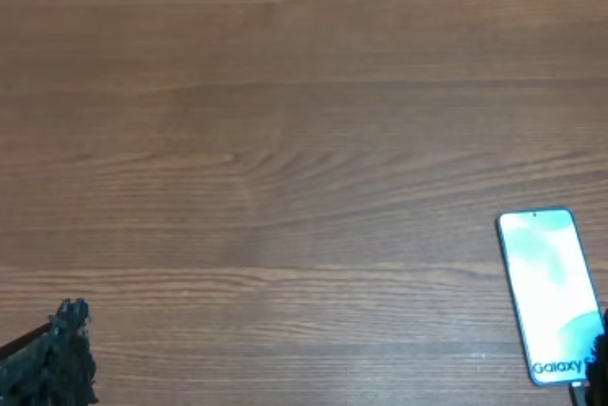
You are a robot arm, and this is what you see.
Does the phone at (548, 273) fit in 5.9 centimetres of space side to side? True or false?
False
